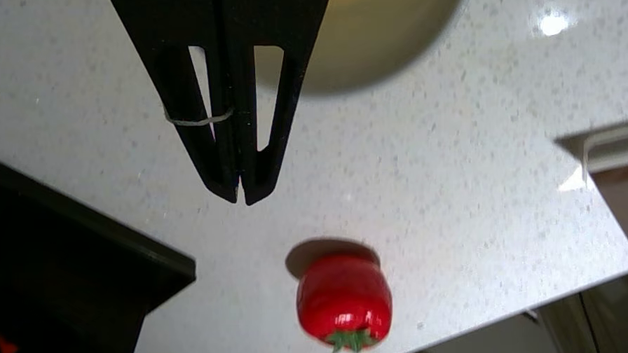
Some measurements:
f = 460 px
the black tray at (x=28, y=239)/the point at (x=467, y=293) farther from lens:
the point at (x=467, y=293)
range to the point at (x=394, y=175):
321 mm
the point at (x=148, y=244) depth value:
369 mm
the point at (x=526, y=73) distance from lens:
264 mm
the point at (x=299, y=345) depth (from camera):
503 mm
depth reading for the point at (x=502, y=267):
394 mm
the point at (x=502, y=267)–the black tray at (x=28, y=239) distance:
376 mm
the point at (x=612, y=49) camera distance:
253 mm
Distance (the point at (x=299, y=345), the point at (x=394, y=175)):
269 mm
